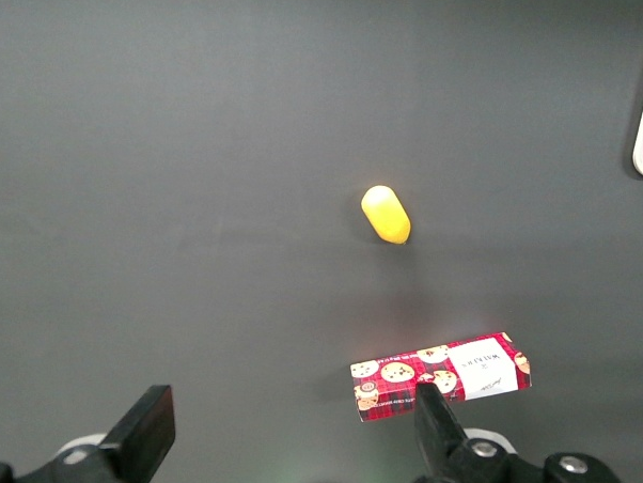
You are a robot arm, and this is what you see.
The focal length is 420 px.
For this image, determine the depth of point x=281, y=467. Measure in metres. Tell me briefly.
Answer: Measured from the camera, point x=281, y=467 is 0.671 metres away.
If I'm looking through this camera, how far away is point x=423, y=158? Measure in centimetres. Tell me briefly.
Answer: Relative to the camera, point x=423, y=158 sits at a depth of 56.0 centimetres.
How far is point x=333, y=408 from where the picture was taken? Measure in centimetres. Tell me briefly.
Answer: The distance between the lens and point x=333, y=408 is 64.3 centimetres.
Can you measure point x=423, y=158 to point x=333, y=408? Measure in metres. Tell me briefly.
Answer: Measured point to point, point x=423, y=158 and point x=333, y=408 are 0.401 metres apart.
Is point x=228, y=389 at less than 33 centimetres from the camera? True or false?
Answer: false
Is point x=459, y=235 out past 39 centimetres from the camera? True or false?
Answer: true
